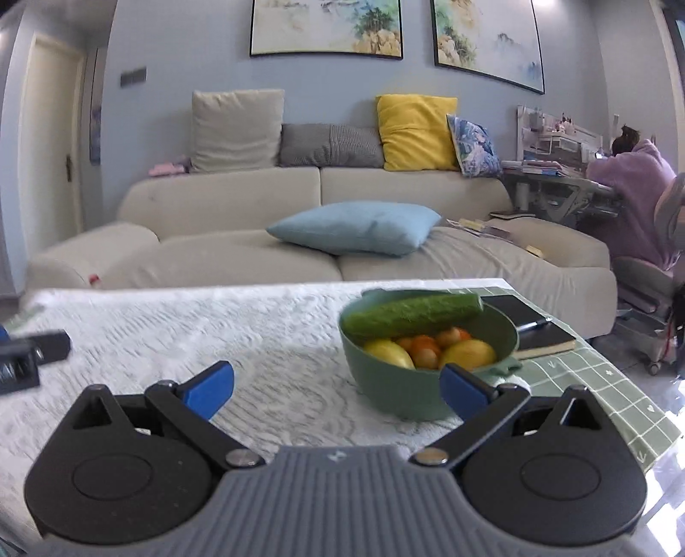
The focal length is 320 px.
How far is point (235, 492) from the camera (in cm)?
4.4
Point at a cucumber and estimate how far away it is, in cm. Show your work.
Position in the image: (410, 315)
Opposite edges: (409, 297), (416, 335)
Apparent size = √((416 - 409)² + (335 - 297)²) = 39 px
Actual size ≈ 4.1 cm
Distance = focal length · actual size / apparent size = 320 · 4.1 / 39 = 33.6 cm
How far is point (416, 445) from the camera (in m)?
0.265
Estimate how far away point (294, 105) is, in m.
1.397
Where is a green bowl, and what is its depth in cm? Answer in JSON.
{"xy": [399, 385], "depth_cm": 26.6}
